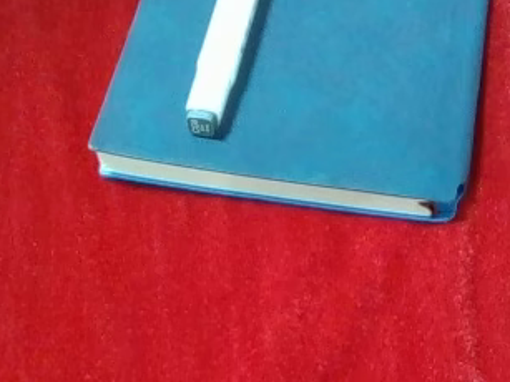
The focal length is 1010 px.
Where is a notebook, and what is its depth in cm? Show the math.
Location: (354, 103)
Opposite edges: (131, 26), (481, 65)
Span in the image = √((481 − 131)² + (65 − 26)²) = 352 px
Actual span ≈ 15.7 cm
Depth = focal length × actual span ÷ span in the image = 1010 × 15.7 ÷ 352 = 45.0 cm
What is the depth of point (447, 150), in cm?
42.2
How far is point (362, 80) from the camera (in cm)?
44.2
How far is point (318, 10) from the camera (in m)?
0.46
